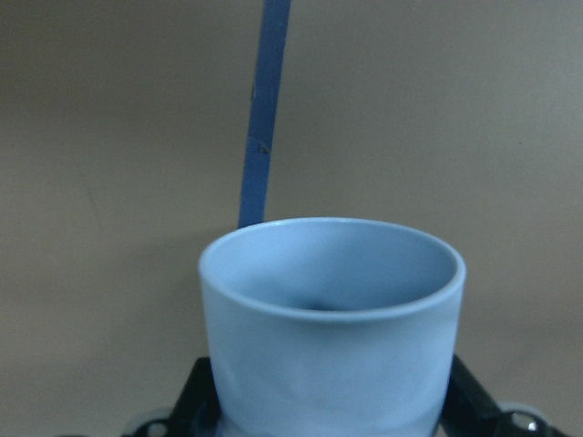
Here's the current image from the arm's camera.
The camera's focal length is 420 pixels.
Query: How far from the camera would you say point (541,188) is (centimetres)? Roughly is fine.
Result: 18 centimetres
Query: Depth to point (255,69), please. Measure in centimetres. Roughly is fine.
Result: 17 centimetres
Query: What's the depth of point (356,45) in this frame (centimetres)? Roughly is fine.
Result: 17 centimetres
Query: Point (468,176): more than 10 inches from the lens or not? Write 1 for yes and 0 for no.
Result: 0
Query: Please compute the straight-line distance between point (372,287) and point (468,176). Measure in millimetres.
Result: 64 millimetres
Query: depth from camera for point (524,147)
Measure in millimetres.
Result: 180 millimetres
